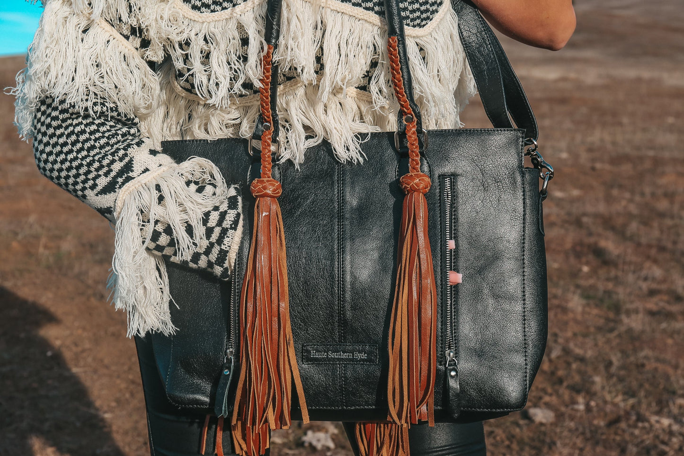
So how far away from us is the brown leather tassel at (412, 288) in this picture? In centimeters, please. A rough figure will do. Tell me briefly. The z-distance from the camera to the brown leather tassel at (412, 288) is 93 centimeters.
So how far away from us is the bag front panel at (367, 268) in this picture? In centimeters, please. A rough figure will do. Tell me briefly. The z-distance from the camera to the bag front panel at (367, 268) is 95 centimeters.
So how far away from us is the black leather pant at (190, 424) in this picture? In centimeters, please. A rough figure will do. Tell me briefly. The z-distance from the camera to the black leather pant at (190, 424) is 101 centimeters.
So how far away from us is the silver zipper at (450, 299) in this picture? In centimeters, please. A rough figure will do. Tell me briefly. The z-distance from the camera to the silver zipper at (450, 299) is 96 centimeters.
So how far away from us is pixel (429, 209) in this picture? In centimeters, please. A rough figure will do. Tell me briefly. The z-distance from the camera to pixel (429, 209) is 95 centimeters.
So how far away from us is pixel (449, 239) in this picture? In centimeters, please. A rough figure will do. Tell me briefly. The z-distance from the camera to pixel (449, 239) is 95 centimeters.
